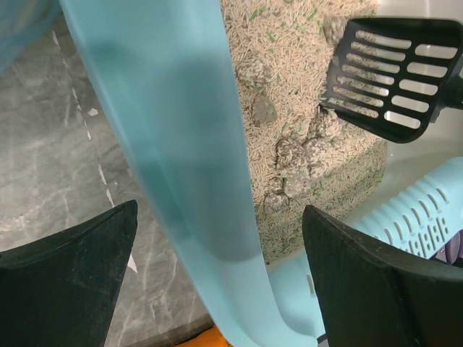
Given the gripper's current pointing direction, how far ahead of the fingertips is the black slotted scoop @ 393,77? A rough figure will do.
16 centimeters
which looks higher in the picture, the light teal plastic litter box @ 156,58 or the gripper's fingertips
the light teal plastic litter box @ 156,58
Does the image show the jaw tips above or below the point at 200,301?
above
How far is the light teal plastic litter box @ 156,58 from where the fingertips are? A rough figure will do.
8 centimeters
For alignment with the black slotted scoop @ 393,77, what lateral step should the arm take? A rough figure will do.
15 centimeters to the right
